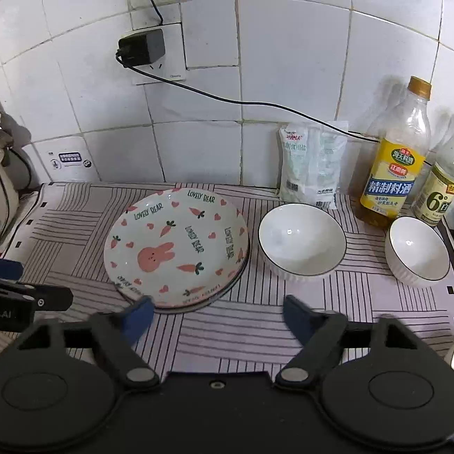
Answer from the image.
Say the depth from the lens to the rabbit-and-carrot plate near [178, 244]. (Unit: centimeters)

Around 36.6 centimeters.

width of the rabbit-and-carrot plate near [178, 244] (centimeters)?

Around 19.4 centimeters.

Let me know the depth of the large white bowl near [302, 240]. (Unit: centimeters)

Around 35.8 centimeters.

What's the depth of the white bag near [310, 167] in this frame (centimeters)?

Around 35.8 centimeters.

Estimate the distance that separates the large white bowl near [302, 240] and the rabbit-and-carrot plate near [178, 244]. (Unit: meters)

Around 0.176 meters.

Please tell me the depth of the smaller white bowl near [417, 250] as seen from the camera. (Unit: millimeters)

Around 326 millimeters.

